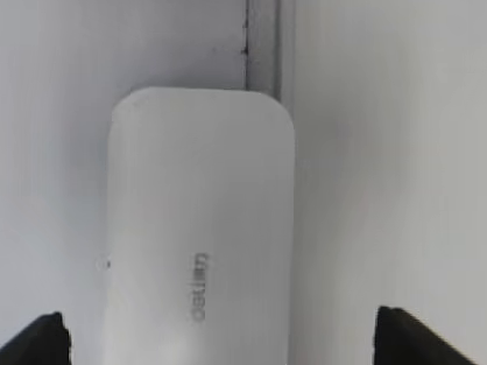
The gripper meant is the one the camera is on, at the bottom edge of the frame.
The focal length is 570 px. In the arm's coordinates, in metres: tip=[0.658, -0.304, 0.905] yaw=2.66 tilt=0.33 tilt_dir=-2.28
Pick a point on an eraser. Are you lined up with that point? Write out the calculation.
Eraser: pixel (198, 292)
Where the gripper would land: (199, 281)
Error right in the picture: about 0.000 m
Error up in the picture: about -0.004 m
Picture right, in the arm's axes = (cos(yaw), sin(yaw)) = (cos(2.66), sin(2.66)) = (-0.886, 0.463)
Picture up, in the arm's axes = (-sin(yaw), cos(yaw)) = (-0.463, -0.886)
Move = error right * picture right + error up * picture up = 0.000 * (-0.886, 0.463) + (-0.004) * (-0.463, -0.886) = (0.002, 0.004) m
Goal = tip + move = (0.658, -0.304) + (0.002, 0.004) = (0.660, -0.300) m
Distance to move = sqrt(0.002^2 + 0.004^2) = 0.004 m
Lined up (within 0.02 m)? 0.004 < 0.02, so yes
